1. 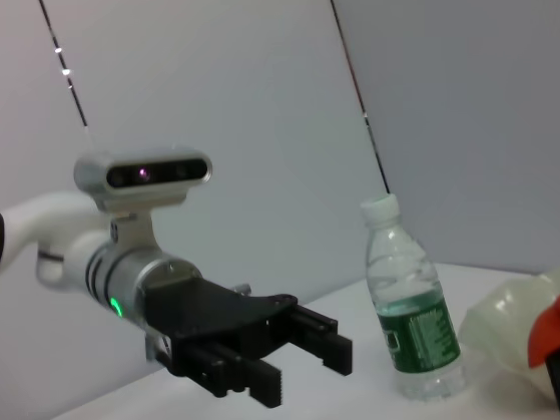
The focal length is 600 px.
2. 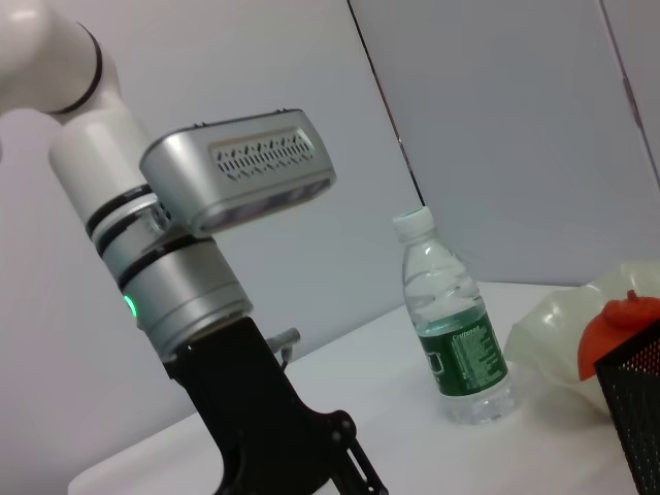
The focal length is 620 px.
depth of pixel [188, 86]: 840 mm.
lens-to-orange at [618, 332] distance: 441 mm.
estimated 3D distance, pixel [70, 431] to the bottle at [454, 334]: 552 mm.
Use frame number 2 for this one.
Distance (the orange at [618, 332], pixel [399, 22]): 544 mm.
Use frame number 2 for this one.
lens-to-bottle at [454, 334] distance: 492 mm.
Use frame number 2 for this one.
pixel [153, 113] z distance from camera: 826 mm.
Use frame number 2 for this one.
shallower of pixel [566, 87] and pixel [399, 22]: Pixel [566, 87].
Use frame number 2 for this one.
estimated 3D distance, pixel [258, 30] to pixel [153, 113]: 187 mm.
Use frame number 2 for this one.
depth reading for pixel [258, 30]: 869 mm.
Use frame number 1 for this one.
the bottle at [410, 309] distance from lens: 508 mm.
